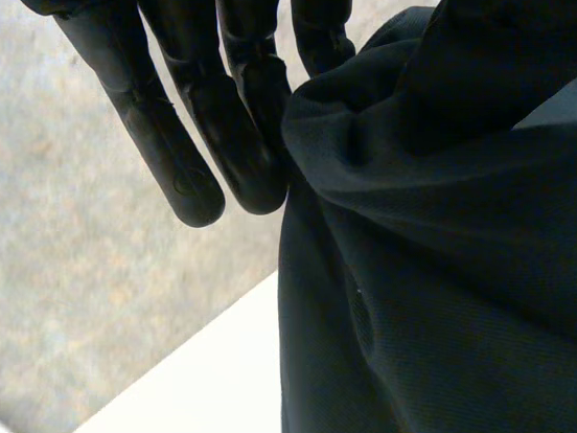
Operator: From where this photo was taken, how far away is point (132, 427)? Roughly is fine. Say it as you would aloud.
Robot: Sixty-two centimetres.
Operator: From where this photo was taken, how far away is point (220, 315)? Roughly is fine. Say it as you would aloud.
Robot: Seventy-eight centimetres.
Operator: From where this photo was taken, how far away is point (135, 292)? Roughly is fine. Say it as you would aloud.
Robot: Seventy-two centimetres.
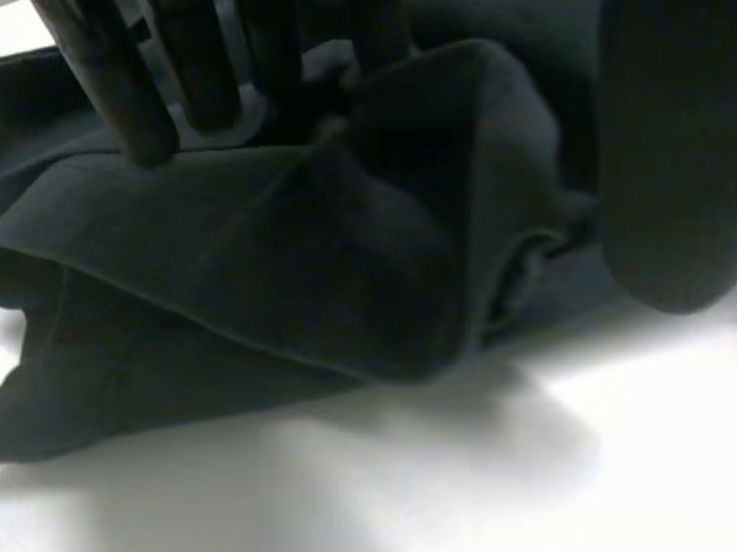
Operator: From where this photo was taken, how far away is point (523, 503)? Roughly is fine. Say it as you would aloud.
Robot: Twenty-two centimetres.
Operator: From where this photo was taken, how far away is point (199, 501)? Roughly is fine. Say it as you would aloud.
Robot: Twenty-three centimetres.
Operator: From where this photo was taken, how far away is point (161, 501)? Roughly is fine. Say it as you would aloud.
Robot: Twenty-four centimetres.
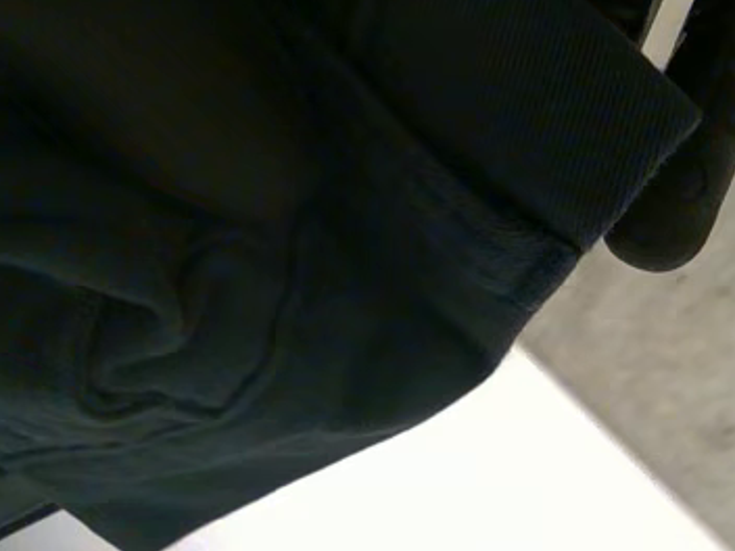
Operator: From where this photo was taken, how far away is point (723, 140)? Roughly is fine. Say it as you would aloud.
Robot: Eleven centimetres.
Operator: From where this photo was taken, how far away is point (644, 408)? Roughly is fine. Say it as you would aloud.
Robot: Seventy-three centimetres.
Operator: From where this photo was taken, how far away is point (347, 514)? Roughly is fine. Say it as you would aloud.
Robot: Forty-eight centimetres.
